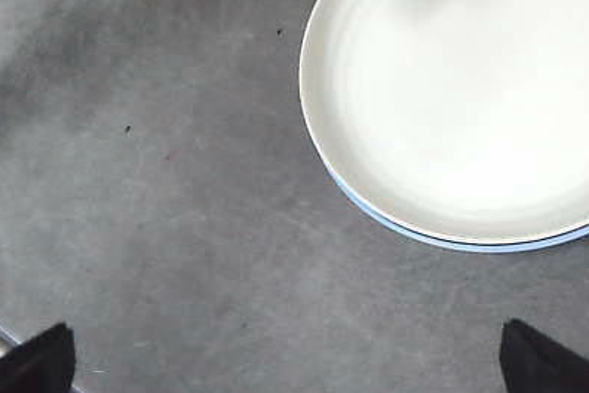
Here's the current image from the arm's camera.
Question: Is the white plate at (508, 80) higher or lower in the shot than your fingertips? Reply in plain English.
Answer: In the shot, the white plate at (508, 80) appears higher than the fingertips.

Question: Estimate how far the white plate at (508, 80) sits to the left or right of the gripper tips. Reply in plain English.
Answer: My estimate is 0.120 meters right.

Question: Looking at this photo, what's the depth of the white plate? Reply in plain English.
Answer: About 0.367 meters from the camera.

